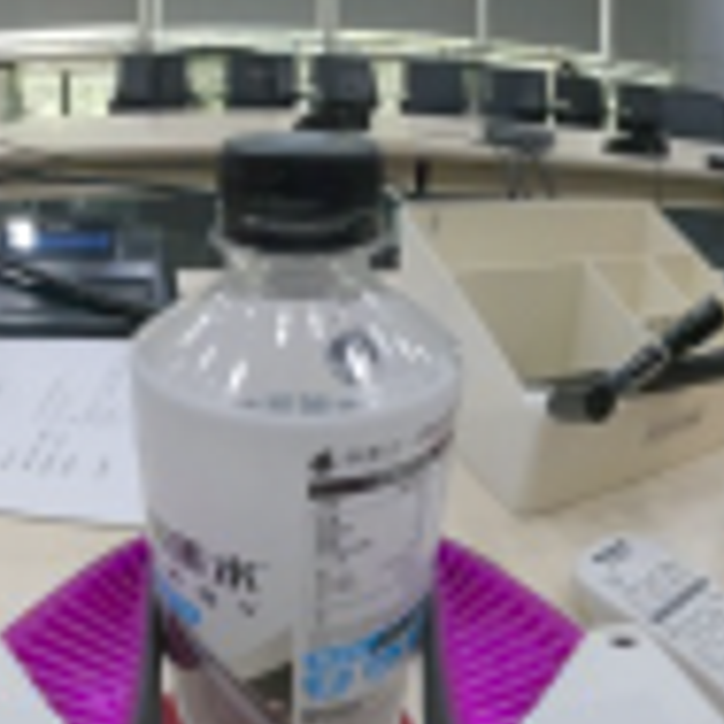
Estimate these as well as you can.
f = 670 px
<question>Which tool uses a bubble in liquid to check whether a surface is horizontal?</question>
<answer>A spirit level</answer>
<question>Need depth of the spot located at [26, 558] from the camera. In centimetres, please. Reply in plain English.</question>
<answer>That's 26.9 cm.</answer>
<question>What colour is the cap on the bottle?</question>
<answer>The bottle's cap is black.</answer>
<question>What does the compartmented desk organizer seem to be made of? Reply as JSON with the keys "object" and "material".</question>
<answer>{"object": "desk organizer", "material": "plastic"}</answer>
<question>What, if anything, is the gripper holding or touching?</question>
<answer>The gripper appears to be holding a plastic bottle between its purple ribbed fingers.</answer>
